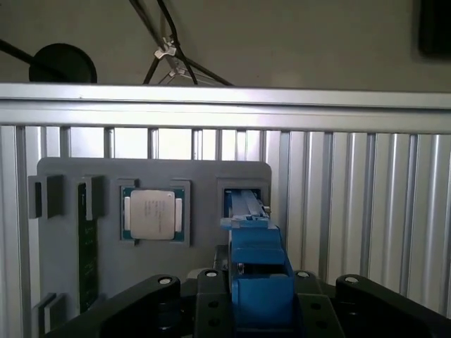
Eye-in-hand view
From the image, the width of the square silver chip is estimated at 1.5 inches.
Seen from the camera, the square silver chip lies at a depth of 9.1 inches.
